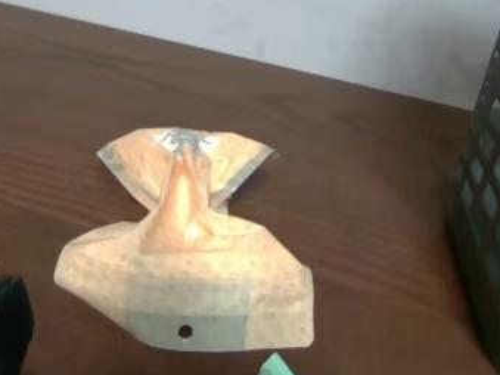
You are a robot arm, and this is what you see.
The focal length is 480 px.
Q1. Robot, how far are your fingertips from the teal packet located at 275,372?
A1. About 18.4 centimeters.

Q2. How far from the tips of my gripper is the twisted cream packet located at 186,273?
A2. The fingertips are 17.3 centimeters from the twisted cream packet located at 186,273.

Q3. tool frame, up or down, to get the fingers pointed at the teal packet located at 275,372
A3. For pointing at the teal packet located at 275,372, the required vertical shift in gripper coordinates is down.

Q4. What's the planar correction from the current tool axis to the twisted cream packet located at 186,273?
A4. The in-plane displacement from the gripper axis to the twisted cream packet located at 186,273 amounts to 3.8 centimeters to the left and 10.9 centimeters down.

